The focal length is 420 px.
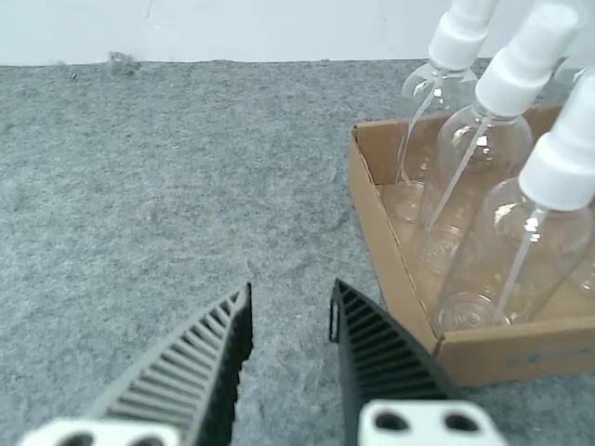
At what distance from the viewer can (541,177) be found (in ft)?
0.484

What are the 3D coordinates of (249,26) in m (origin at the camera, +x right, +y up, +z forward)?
(-0.047, 0.203, 0.428)

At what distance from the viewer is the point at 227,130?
1.197 feet

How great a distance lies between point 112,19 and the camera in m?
0.424

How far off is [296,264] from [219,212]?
7.2 cm

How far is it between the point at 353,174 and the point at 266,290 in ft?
0.347

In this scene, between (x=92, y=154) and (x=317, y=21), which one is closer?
(x=92, y=154)

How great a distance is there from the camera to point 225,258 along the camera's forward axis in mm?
281

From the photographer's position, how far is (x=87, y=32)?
433mm

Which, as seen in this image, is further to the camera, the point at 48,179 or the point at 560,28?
the point at 48,179

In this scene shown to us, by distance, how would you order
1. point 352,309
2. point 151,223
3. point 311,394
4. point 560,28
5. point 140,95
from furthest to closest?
1. point 140,95
2. point 151,223
3. point 311,394
4. point 560,28
5. point 352,309

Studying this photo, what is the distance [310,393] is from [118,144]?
256 mm

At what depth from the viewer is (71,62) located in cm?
44.7

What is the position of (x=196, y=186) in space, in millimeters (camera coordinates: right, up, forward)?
(-77, 30, 322)

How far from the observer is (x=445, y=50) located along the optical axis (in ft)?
0.708

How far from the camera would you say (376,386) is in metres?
0.091

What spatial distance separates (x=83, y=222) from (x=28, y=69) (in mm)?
255
